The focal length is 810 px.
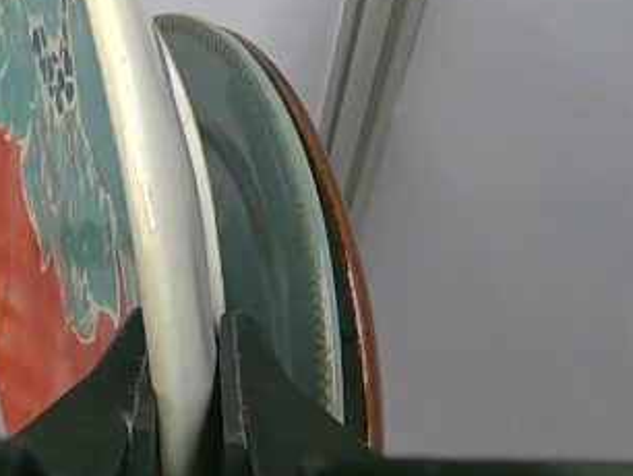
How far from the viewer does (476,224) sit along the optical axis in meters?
0.444

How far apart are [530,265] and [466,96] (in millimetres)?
92

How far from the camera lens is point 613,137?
344 millimetres

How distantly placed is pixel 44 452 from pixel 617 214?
0.312 m

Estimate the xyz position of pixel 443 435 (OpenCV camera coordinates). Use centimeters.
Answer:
(7.8, 12.4, 52.1)

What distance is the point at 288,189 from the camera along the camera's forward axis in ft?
0.578

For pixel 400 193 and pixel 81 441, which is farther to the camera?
pixel 400 193

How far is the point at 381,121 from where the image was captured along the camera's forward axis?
1.643 ft

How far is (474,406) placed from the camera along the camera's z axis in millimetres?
482

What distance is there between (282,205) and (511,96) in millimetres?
248

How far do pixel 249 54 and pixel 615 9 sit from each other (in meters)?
0.192

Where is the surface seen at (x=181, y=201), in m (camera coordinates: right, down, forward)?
(-0.018, -0.005, 0.108)

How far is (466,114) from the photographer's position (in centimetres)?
43.2

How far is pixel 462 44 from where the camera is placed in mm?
424

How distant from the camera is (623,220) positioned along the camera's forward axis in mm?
349

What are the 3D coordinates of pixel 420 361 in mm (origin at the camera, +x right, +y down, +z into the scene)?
(65, 78, 527)

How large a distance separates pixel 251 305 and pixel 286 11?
29.0 cm

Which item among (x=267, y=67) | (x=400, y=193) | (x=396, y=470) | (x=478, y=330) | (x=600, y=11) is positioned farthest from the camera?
(x=400, y=193)

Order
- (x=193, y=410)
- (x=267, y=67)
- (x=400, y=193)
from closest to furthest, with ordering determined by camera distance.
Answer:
1. (x=193, y=410)
2. (x=267, y=67)
3. (x=400, y=193)

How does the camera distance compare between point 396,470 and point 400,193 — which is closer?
point 396,470

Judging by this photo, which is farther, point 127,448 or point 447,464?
point 127,448

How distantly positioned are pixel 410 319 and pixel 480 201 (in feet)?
0.401

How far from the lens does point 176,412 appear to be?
0.104 m
